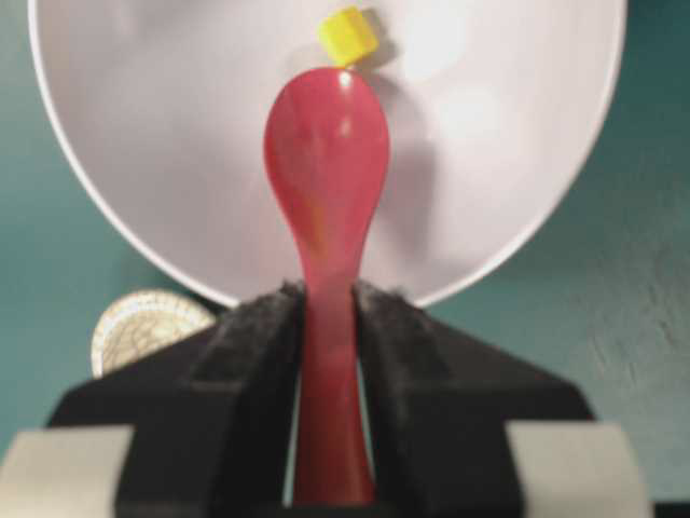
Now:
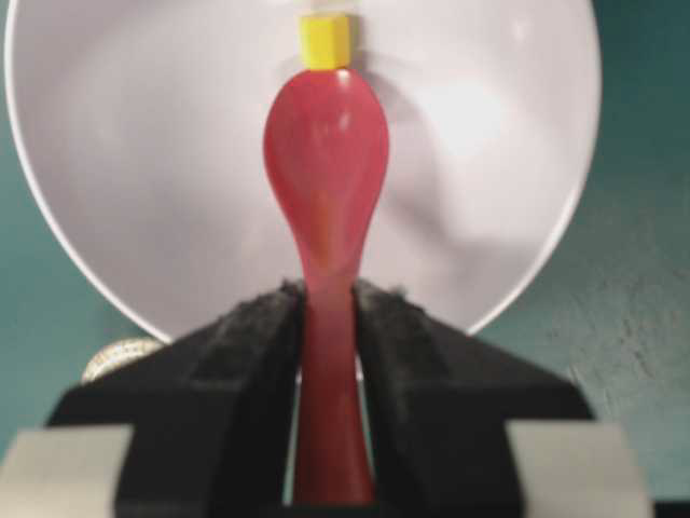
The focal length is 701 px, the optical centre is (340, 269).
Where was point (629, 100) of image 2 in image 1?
[660, 53]
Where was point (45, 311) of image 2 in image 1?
[65, 258]
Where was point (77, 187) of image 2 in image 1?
[91, 111]
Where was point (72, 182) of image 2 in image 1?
[87, 106]
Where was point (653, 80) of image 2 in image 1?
[686, 32]
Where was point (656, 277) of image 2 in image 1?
[684, 243]
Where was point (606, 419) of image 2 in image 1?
[628, 393]
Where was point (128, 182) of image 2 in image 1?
[145, 114]
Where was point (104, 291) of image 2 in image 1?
[112, 216]
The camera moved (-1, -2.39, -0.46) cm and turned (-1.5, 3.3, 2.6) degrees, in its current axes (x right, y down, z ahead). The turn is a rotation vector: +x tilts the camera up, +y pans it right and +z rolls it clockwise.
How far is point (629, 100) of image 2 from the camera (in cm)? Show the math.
Same point in image 1: (660, 53)
Lens distortion: small
Corrected for the turn = (660, 53) rotated by (1.5, -3.3, -2.6) degrees = (605, 25)
Parallax in y = 25 - 100 = -75 px
Pixels from centre = 25 - 269 = -244 px
Depth = (focal length * move down - pixels from centre * move ahead) / parallax = (701 * (-2.39) - (-244) * (-0.46)) / (-75) = (-1675.39 - 112.24) / (-75) = -1787.63 / (-75) = 23.8 cm
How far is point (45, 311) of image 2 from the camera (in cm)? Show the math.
Same point in image 1: (65, 258)
Lens distortion: small
Corrected for the turn = (65, 258) rotated by (1.5, -3.3, -2.6) degrees = (16, 253)
Parallax in y = 253 - 311 = -58 px
Pixels from centre = 253 - 269 = -16 px
Depth = (focal length * move down - pixels from centre * move ahead) / parallax = (701 * (-2.39) - (-16) * (-0.46)) / (-58) = (-1675.39 - 7.36) / (-58) = -1682.75 / (-58) = 29.0 cm
